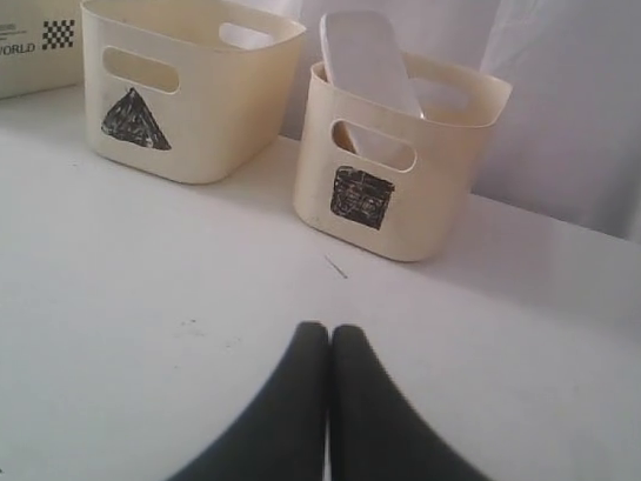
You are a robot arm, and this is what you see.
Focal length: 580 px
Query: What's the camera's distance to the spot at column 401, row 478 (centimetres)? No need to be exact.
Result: Roughly 7 centimetres from the viewpoint.
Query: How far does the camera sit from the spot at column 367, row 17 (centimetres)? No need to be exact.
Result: Estimated at 61 centimetres.
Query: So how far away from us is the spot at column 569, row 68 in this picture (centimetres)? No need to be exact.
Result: It's 69 centimetres away.
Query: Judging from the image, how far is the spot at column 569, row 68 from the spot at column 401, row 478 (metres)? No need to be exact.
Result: roughly 0.73 metres
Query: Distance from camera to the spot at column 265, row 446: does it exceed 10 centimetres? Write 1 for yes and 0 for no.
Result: 0
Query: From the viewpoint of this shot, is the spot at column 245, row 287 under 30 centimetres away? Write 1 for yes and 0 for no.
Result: 0
